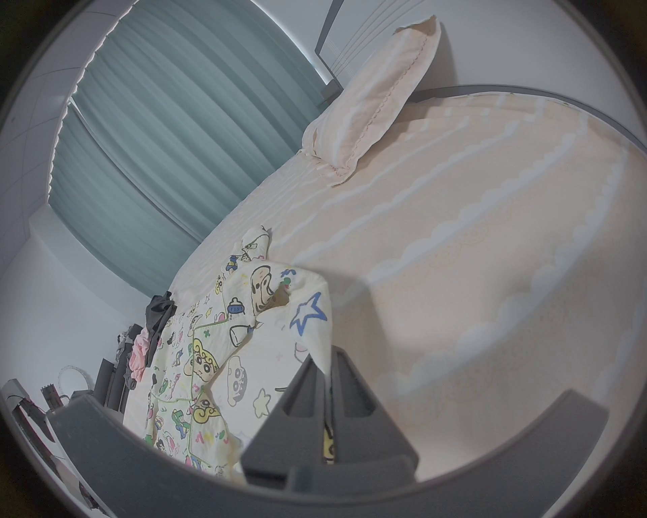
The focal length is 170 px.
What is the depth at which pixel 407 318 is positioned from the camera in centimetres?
10.2

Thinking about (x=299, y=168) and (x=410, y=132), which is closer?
(x=410, y=132)

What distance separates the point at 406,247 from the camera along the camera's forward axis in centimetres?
13.5

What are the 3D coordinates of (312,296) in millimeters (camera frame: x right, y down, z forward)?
(-6, 22, 102)

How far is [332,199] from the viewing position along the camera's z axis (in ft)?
0.859

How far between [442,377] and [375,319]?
5.6cm

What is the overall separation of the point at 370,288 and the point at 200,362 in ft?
0.617

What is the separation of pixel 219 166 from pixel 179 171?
0.381 m

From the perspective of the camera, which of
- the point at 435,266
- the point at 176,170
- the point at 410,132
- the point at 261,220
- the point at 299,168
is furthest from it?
the point at 176,170

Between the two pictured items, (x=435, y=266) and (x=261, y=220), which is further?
(x=261, y=220)

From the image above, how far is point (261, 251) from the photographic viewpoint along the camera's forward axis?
0.880 ft

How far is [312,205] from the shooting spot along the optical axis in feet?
0.945

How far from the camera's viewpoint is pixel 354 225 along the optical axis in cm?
19.3

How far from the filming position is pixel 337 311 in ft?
0.448

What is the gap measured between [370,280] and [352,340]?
0.048 metres

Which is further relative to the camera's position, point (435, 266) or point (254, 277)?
point (254, 277)

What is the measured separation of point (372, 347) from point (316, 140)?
454 mm

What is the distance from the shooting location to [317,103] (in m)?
1.074

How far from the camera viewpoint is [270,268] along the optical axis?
0.153 meters

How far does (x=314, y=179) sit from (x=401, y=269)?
313 millimetres

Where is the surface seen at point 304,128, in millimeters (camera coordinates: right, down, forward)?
(-149, -1033, 1182)

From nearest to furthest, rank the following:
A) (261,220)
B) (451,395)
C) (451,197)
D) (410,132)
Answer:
(451,395) < (451,197) < (410,132) < (261,220)

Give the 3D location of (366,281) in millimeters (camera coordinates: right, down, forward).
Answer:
(35, 18, 138)
